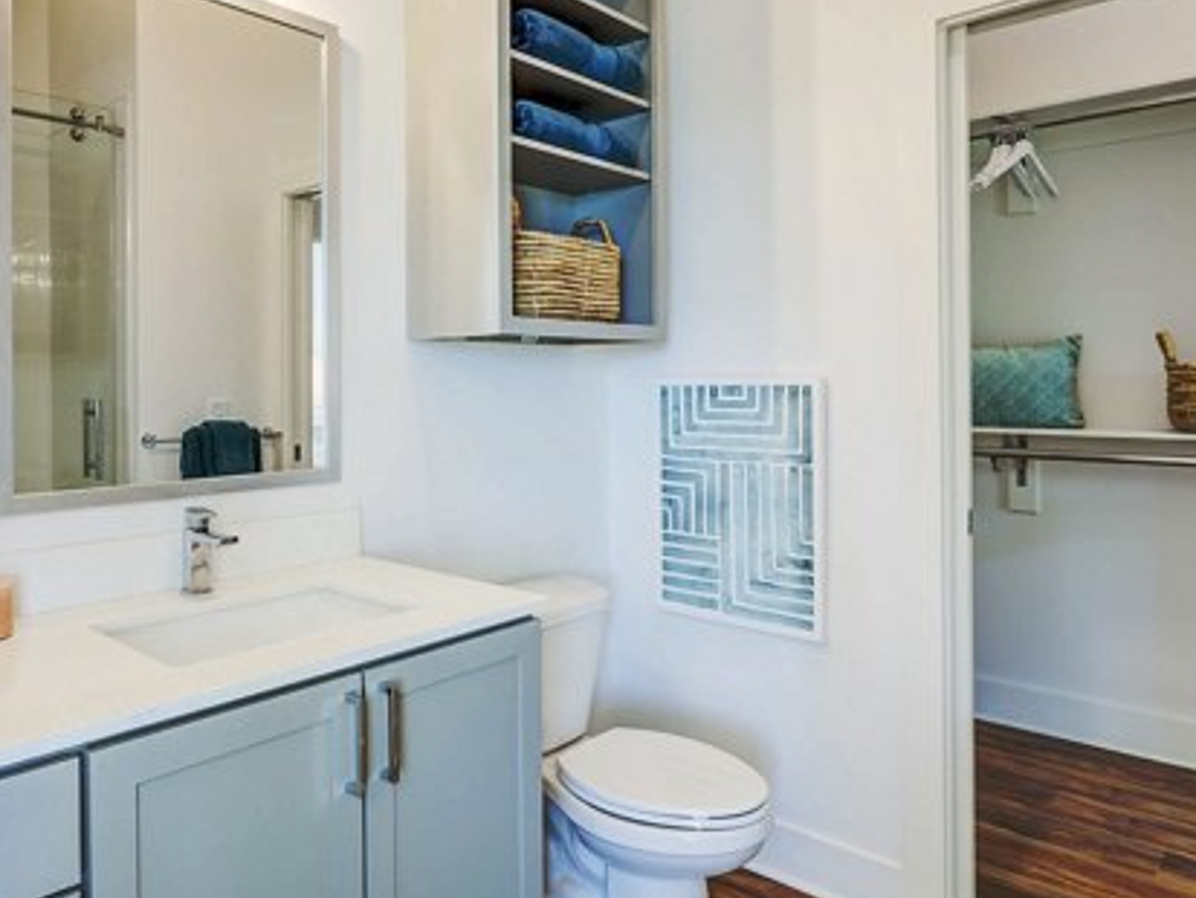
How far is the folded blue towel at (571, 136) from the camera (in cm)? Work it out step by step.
Edges: (512, 124), (646, 141)
Physical span ≈ 30.9 cm
Span in pixels = √((646 - 512)² + (141 - 124)²) = 135 px
Focal length ≈ 890 px
Distance = focal length · physical span / span in pixels = 890 · 30.9 / 135 = 203.7 cm
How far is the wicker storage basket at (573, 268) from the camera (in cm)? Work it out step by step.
Edges: (515, 199), (515, 314)
Physical span ≈ 26.1 cm
Span in pixels = 314 - 199 = 115 px
Distance = focal length · physical span / span in pixels = 890 · 26.1 / 115 = 202.0 cm
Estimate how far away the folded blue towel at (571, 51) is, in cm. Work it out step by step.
Edges: (511, 30), (648, 70)
Physical span ≈ 33.0 cm
Span in pixels = √((648 - 511)² + (70 - 30)²) = 143 px
Distance = focal length · physical span / span in pixels = 890 · 33.0 / 143 = 205.4 cm
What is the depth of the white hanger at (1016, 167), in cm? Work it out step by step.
Edges: (971, 186), (1058, 186)
Physical span ≈ 28.6 cm
Span in pixels = 1058 - 971 = 87 px
Distance = focal length · physical span / span in pixels = 890 · 28.6 / 87 = 292.6 cm
